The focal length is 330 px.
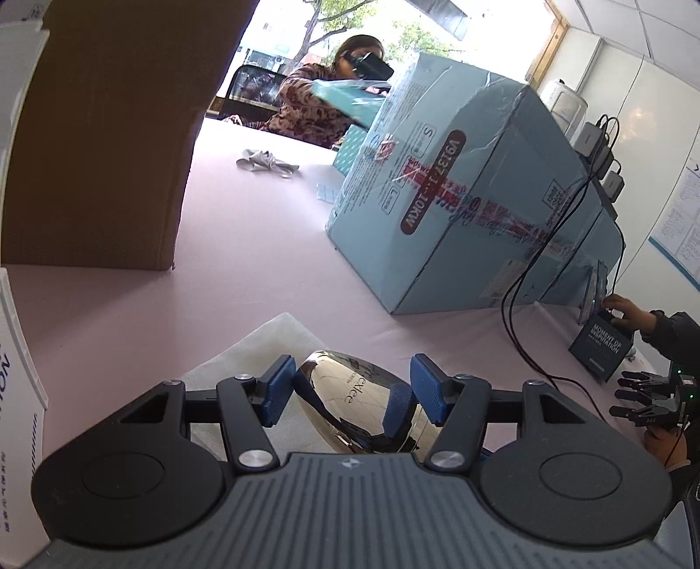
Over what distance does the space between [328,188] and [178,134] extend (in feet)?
1.52

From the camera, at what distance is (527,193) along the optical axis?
343mm

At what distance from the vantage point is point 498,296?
0.50 meters

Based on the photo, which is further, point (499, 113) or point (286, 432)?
point (499, 113)

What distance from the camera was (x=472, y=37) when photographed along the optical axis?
2873 mm

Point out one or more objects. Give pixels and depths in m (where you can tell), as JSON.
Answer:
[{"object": "small dark box", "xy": [602, 350], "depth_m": 0.487}, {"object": "crumpled grey cloth", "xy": [267, 162], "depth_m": 0.572}, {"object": "taped light-blue carton", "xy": [460, 210], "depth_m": 0.297}, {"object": "white box", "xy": [18, 372]}, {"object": "brown cardboard box", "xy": [110, 131], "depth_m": 0.153}]

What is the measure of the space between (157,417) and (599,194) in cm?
76.7

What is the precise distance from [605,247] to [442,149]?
29.11 inches

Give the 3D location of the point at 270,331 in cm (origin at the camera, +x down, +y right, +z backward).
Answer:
(3.6, -6.5, -25.9)

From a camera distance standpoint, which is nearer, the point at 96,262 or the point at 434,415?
the point at 434,415

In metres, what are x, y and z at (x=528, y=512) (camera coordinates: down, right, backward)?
(0.040, 0.031, -0.041)

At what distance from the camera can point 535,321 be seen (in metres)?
0.58

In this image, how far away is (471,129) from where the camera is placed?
0.892ft

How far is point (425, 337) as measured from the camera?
1.175ft

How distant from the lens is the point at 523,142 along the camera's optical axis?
0.900 ft

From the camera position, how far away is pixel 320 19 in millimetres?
2710

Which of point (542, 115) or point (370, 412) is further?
point (542, 115)

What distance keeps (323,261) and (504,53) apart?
3673mm
